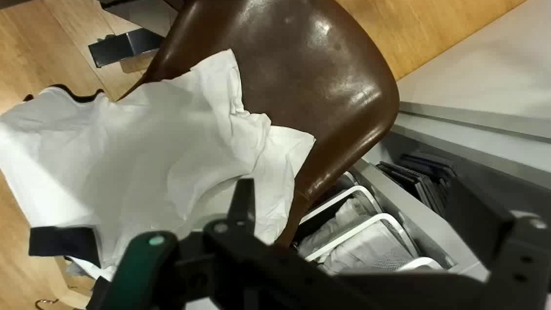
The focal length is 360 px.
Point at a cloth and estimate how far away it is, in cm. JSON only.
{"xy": [125, 167], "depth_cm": 54.7}
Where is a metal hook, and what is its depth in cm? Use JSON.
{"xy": [43, 300], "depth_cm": 141.6}
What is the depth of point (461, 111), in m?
0.656
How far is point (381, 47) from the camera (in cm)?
127.8
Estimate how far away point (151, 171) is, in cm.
57.7
